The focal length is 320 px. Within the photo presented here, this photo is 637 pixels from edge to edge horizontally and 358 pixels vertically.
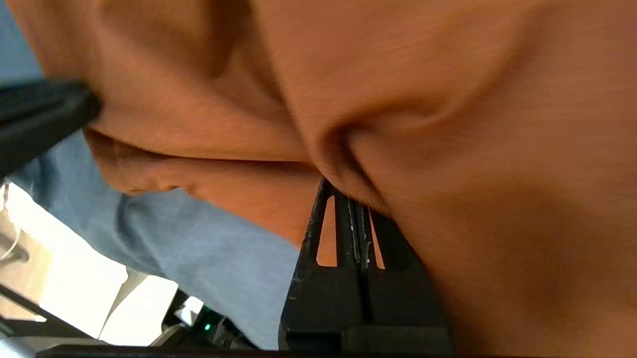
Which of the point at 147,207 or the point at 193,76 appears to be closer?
the point at 193,76

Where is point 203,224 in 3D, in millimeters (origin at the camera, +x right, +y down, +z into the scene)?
(-58, 23, 159)

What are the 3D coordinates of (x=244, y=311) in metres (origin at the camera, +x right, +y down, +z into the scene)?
(-0.041, 0.071, 0.171)

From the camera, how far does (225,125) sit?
0.356 feet

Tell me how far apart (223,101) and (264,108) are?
14 millimetres

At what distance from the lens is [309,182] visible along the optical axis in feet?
0.399

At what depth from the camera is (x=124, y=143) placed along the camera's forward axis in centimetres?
14.1

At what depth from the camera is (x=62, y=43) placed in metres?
0.120

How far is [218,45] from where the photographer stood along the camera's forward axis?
4.35 inches

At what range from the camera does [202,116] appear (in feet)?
0.358

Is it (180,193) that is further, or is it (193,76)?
(180,193)

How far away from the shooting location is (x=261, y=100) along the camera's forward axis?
111 millimetres

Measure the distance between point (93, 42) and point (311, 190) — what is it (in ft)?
0.315

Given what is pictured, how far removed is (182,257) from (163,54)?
0.106m

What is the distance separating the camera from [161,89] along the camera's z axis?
4.32 inches

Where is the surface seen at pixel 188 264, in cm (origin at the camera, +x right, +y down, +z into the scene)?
(-7.0, 4.6, 17.0)

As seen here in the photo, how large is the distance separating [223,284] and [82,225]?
0.101m

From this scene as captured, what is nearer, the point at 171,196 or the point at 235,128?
the point at 235,128

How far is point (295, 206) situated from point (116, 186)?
90 mm

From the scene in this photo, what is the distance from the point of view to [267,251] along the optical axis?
0.151 meters

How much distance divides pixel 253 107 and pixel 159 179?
57 millimetres
